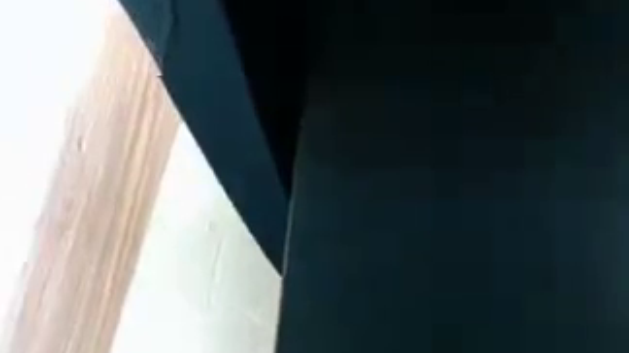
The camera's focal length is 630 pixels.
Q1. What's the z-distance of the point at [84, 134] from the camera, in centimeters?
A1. 19.0 centimeters

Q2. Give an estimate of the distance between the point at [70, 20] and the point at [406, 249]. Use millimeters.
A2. 174 millimeters

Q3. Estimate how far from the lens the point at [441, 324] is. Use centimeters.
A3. 6.7 centimeters

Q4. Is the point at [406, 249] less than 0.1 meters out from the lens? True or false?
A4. true

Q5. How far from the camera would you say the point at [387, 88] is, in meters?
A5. 0.082 meters

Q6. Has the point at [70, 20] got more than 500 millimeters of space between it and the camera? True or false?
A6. false

